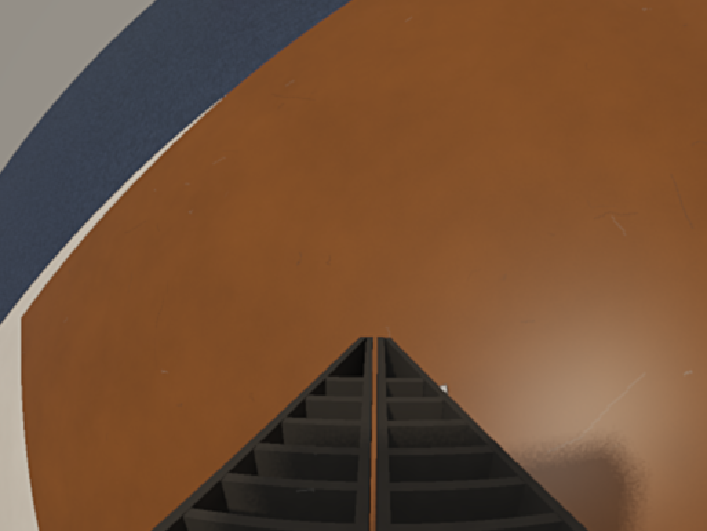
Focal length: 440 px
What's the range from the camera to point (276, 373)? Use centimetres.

Close to 18.0 centimetres.

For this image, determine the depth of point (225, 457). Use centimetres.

About 17.4 centimetres.

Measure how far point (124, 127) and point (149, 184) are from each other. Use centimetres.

Somewhere around 239.5 centimetres.

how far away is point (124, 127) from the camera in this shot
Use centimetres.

223.1 centimetres, roughly.

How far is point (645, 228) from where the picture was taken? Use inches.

Maybe 5.3 inches.

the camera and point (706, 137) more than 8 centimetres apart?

Yep.

